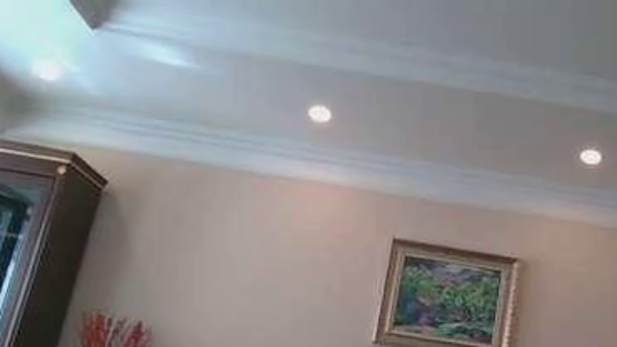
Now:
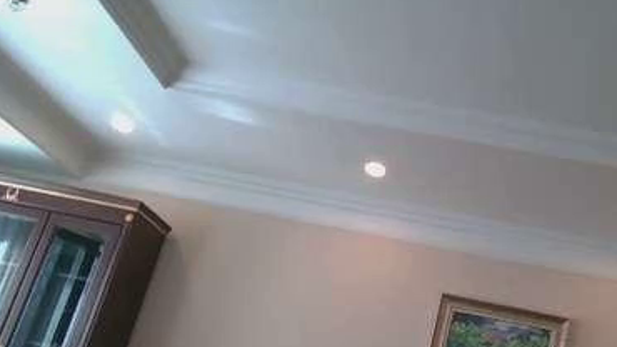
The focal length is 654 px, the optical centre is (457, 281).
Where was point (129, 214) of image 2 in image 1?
[61, 166]
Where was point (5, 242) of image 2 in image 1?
out of view
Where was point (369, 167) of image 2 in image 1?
[313, 112]
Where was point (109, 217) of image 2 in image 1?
[39, 170]
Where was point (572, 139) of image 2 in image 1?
[518, 76]
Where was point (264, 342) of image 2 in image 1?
[213, 295]
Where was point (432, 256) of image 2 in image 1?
[381, 201]
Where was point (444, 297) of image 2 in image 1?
[395, 242]
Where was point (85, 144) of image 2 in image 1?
[6, 93]
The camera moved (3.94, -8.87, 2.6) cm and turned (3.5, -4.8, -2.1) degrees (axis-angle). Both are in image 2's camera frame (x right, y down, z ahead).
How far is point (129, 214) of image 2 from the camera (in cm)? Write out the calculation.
Match in image 1: (61, 166)
Lens distortion: small
With the camera's turn undone = (61, 166) rotated by (-3.5, 4.8, 2.1) degrees = (139, 198)
Disparity in y = 198 − 214 = -16 px
Pixels from centre = 198 − 281 = -83 px
Depth = (focal length × move down − pixels from centre × move ahead) / disparity = (654 × (-8.87) − (-83) × 2.6) / (-16) = (-5800.98 − (-215.8)) / (-16) = -5585.18 / (-16) = 349.1 cm
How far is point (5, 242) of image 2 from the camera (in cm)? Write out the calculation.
Match in image 1: out of view, so can't triangulate
Depth by eye ≈ 350.4 cm
